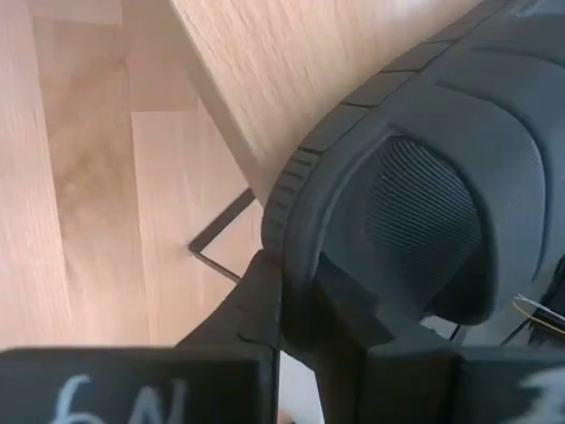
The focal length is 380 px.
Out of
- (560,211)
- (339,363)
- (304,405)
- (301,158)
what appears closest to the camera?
(339,363)

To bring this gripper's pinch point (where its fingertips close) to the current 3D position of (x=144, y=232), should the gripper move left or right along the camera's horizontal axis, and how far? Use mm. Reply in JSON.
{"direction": "left", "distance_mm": 96}

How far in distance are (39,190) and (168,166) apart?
79 millimetres

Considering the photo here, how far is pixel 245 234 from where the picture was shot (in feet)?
1.014

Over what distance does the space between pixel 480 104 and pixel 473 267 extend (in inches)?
2.22

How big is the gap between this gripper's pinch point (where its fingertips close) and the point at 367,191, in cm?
3.9

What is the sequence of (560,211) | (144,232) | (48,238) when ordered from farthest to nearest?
(144,232) → (48,238) → (560,211)

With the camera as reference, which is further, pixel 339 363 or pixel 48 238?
pixel 48 238

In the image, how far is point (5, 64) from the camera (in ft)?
0.603

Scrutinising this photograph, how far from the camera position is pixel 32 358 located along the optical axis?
3.5 cm

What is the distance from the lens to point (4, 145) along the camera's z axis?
19.0cm

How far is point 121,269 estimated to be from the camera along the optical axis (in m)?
0.247

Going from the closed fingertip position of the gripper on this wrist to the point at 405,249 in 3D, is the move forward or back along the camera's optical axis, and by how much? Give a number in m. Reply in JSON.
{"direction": "forward", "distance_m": 0.027}

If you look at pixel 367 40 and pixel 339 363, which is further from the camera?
pixel 367 40

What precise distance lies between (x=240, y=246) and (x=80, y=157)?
0.139m

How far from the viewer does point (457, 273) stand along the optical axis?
14.0cm

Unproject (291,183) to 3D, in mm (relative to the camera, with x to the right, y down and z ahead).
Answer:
(2, -7, 99)

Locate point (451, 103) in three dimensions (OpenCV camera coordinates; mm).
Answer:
(46, -30, 109)

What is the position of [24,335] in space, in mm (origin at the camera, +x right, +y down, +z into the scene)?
(-152, 72, 214)

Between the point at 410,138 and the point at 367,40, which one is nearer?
the point at 410,138

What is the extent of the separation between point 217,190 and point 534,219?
0.208 m

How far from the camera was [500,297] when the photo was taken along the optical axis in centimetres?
12.5

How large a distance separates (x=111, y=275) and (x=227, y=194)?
0.329ft

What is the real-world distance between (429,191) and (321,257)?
0.052 m

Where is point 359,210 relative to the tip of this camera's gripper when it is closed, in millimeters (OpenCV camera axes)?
(22, -19, 17)

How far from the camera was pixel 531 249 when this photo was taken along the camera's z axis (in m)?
0.123

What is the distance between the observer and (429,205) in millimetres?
131
